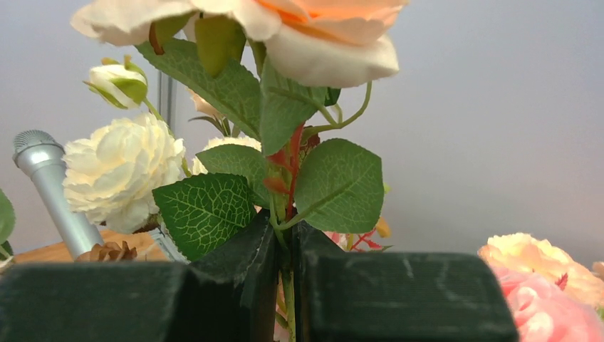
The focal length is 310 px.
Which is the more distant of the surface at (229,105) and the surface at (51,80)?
the surface at (51,80)
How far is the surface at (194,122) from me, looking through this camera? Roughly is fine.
64 cm
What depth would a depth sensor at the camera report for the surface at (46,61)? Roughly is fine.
51 cm
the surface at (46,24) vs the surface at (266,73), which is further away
the surface at (46,24)
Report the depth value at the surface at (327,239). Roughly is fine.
9 cm
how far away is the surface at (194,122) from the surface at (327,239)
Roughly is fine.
60 cm
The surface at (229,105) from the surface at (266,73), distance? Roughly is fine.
2 cm
